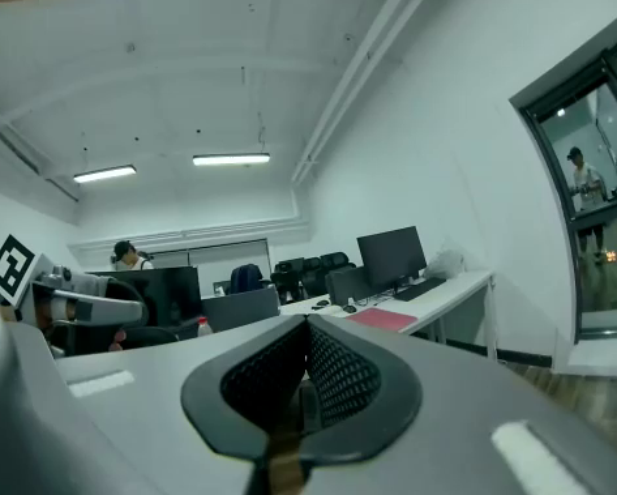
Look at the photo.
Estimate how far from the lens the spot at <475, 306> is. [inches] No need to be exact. 50 inches, roughly.
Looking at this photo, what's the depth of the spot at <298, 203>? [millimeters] It's 4148 millimeters away.
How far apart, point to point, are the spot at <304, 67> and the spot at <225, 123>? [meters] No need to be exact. About 1.51 meters, straight-line.
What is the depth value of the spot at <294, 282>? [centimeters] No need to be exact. Somewhere near 348 centimeters.
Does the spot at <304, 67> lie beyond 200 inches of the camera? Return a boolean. False
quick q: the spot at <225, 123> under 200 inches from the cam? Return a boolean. True
